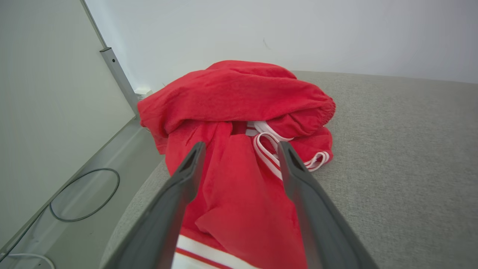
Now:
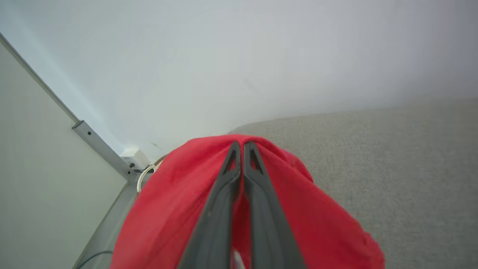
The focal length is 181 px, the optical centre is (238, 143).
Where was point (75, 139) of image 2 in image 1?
[101, 63]
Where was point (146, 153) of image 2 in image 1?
hidden
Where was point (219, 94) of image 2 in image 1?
[239, 47]
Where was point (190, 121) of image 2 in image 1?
hidden
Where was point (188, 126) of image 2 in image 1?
hidden
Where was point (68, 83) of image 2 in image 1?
[104, 11]
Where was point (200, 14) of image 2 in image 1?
out of view
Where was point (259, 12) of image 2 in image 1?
out of view
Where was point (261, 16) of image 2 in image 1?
out of view
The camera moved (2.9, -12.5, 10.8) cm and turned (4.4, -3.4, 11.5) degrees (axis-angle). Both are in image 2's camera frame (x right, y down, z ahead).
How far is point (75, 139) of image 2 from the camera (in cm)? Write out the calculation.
Same point in image 1: (101, 63)
Lens distortion: too large to triangulate
Depth: about 56.4 cm
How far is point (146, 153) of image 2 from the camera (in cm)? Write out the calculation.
Same point in image 1: hidden, so can't triangulate
Depth: about 66.8 cm
